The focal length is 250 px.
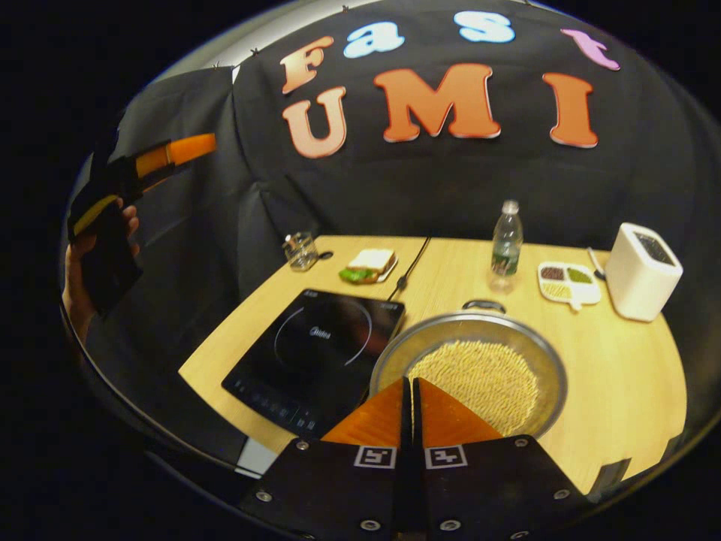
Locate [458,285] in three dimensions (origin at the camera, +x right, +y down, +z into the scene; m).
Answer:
(0.229, 0.039, 0.530)

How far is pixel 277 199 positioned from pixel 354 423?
110.4 centimetres

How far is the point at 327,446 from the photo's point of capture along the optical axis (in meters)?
0.067

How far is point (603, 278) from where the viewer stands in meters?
0.371

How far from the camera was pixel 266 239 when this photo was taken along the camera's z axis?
1.031m

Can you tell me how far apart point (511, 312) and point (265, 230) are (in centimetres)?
100.7

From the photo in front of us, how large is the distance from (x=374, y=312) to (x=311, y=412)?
0.228m

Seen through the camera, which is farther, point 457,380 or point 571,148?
point 571,148

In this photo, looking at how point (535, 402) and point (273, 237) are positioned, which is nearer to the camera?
point (535, 402)

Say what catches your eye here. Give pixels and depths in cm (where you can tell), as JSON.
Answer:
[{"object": "induction cooktop", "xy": [318, 349], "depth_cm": 37.1}, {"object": "table", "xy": [626, 376]}]

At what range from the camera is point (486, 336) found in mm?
310

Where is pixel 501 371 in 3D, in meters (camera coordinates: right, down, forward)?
(0.188, 0.162, 0.265)

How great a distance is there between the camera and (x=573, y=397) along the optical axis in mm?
201

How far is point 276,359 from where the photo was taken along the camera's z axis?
367mm

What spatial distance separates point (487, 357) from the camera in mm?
292

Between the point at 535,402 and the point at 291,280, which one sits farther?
the point at 291,280

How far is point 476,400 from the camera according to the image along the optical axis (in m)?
0.243

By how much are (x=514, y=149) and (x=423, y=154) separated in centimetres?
27.8
